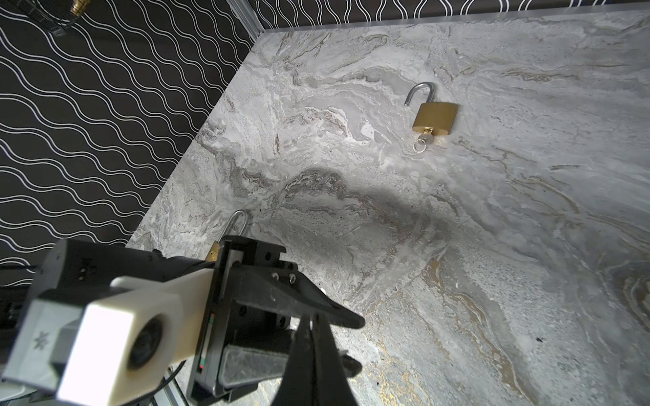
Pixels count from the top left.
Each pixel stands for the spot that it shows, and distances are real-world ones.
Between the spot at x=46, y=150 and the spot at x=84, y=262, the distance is 0.515 meters.
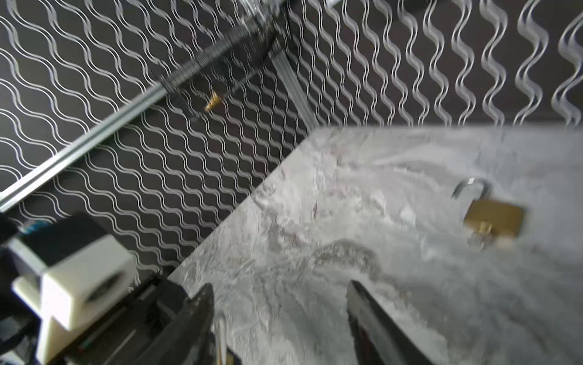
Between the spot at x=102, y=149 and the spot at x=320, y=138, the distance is 0.632 meters.
